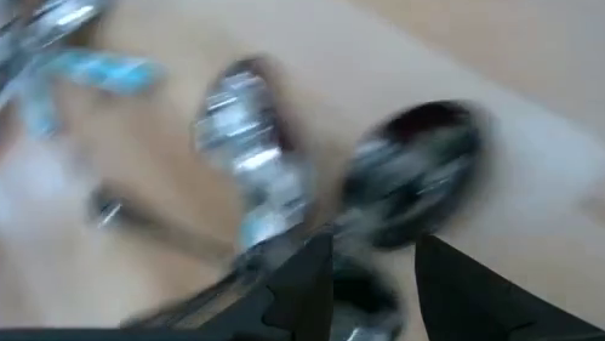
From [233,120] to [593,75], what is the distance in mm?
146

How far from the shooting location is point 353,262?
14.9cm

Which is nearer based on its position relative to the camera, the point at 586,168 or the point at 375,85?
the point at 586,168

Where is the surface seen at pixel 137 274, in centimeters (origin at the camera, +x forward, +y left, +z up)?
(22.3, 9.0, -5.8)

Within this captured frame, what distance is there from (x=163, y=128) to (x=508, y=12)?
0.180 m

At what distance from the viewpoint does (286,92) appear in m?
0.184

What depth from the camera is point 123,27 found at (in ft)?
0.861

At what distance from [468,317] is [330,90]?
0.121 m

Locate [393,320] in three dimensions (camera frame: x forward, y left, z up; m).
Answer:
(0.140, -0.034, -0.055)

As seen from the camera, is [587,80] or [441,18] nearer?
[587,80]

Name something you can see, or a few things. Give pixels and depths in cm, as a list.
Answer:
- dark spoon bowl [418,170]: 12.1 cm

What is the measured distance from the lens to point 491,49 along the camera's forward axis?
0.137m

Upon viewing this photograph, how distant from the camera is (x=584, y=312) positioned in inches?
4.34

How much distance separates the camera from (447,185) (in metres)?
0.118

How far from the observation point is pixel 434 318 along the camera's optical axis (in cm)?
8.7

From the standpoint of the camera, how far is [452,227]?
13.5cm

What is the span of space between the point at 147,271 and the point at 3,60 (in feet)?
0.728

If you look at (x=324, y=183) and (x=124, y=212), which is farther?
(x=124, y=212)
